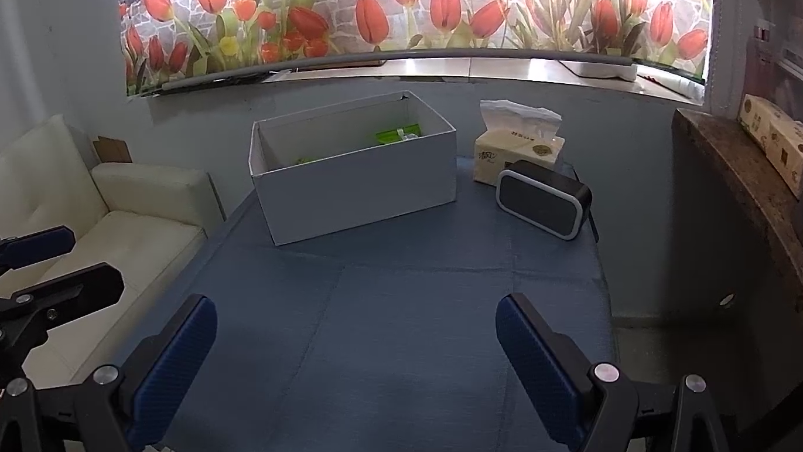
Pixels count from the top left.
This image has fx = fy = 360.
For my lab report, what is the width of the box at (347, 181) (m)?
roughly 0.282 m
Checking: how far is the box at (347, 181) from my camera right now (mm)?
Looks like 486 mm.
